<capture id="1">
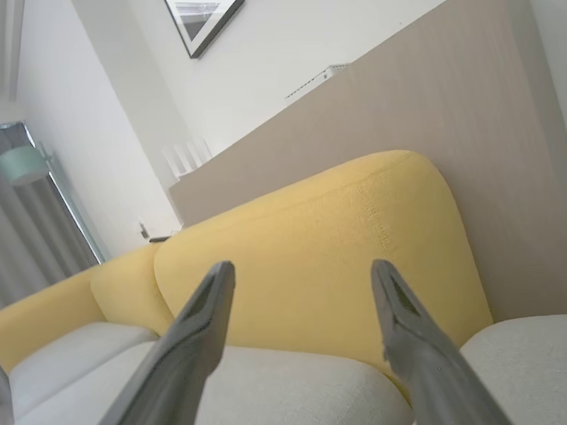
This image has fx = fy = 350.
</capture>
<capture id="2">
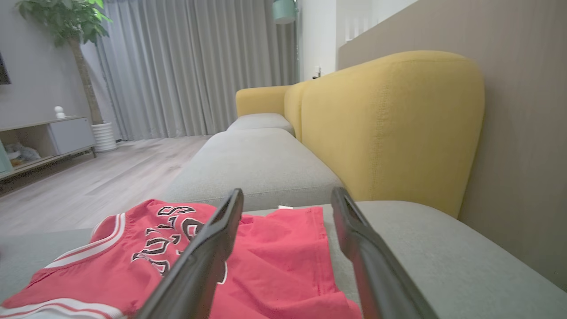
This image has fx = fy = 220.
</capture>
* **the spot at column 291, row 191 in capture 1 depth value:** 78.5 cm
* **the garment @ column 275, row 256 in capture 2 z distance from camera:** 26.4 cm
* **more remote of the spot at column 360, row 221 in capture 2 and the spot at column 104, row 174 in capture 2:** The spot at column 104, row 174 in capture 2
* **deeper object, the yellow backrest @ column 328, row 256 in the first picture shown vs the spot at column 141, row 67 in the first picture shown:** The spot at column 141, row 67 in the first picture shown
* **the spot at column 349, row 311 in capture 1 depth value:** 65.4 cm
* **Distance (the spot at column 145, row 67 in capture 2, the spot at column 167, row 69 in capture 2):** 31.8 cm
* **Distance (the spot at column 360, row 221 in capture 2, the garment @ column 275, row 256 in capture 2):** 20.0 cm
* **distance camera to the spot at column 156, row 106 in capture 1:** 179.0 cm
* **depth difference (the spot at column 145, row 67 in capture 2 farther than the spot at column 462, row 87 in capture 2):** 266.4 cm
